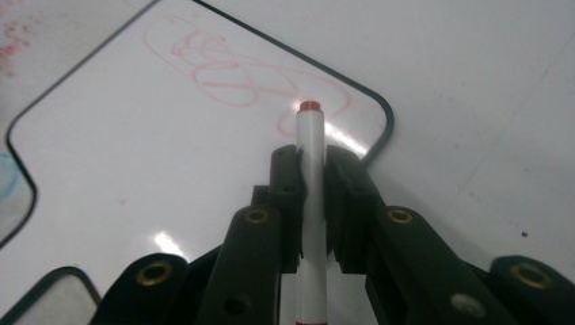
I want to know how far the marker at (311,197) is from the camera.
approx. 3.8in
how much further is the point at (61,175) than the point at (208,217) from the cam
approx. 1.2in
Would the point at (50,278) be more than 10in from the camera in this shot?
nope
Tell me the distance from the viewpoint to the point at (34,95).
approx. 8.4in
